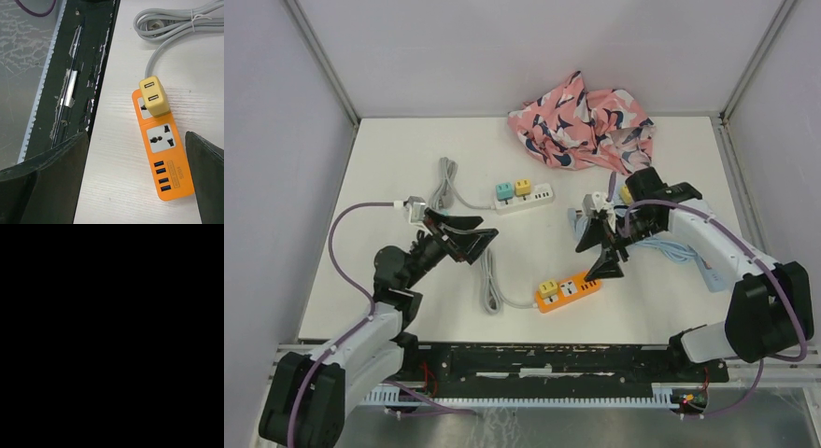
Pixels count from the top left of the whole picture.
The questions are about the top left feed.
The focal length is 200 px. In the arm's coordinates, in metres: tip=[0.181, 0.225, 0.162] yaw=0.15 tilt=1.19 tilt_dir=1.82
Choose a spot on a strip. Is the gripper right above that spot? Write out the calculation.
Strip: at (165, 154)
Going straight down, the gripper lands at: (159, 151)
Gap right in the picture ≈ 0.007 m
Gap up in the picture ≈ -0.004 m
Picture right, in the arm's axes = (cos(yaw), sin(yaw)) = (cos(0.15), sin(0.15)) = (0.989, 0.149)
Picture up, in the arm's axes = (-sin(yaw), cos(yaw)) = (-0.149, 0.989)
Move = gap right × picture right + gap up × picture up = 0.007 × (0.989, 0.149) + (-0.004) × (-0.149, 0.989) = (0.008, -0.003) m
Target = tip + move = (0.181, 0.225) + (0.008, -0.003) = (0.189, 0.222) m
Length of the move = √(0.008² + (-0.003)²) = 0.009 m
Lined up (within 0.02 m)? 0.009 < 0.02, so yes
